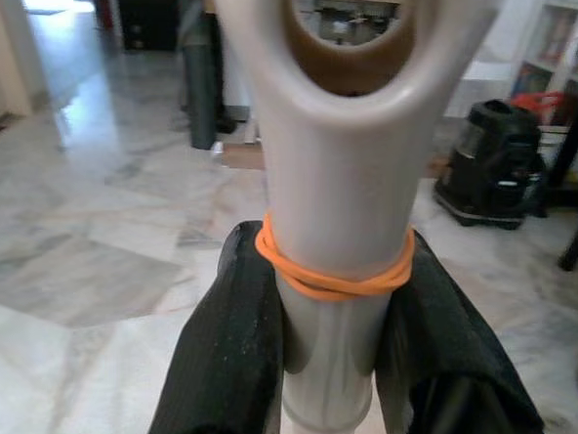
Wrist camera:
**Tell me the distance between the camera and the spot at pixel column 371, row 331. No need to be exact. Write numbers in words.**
seven centimetres

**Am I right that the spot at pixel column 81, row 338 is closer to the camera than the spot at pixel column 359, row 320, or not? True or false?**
false

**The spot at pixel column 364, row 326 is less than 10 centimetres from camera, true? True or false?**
true

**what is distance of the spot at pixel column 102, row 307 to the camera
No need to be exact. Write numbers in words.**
one hundred four centimetres

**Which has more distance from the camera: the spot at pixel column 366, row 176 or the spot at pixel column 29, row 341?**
the spot at pixel column 29, row 341

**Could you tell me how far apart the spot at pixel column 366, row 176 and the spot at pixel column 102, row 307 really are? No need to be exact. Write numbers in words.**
one hundred thirteen centimetres

